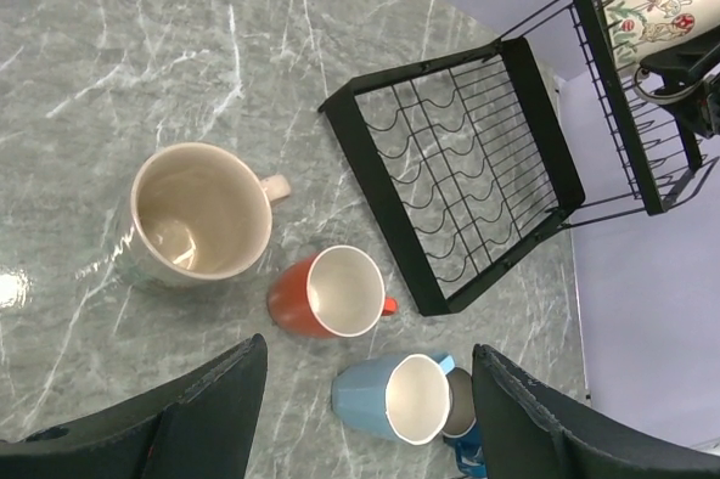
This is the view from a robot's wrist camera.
Drawing a vertical line through the handle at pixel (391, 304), how many of the cream mug at pixel (196, 219) and the handle lie strictly to its right in the picture: one or none?
(a) none (b) one
-> a
If the cream mug at pixel (196, 219) tows the handle behind it, which way is the pair heading in the image, right or left?
(a) left (b) right
-> a
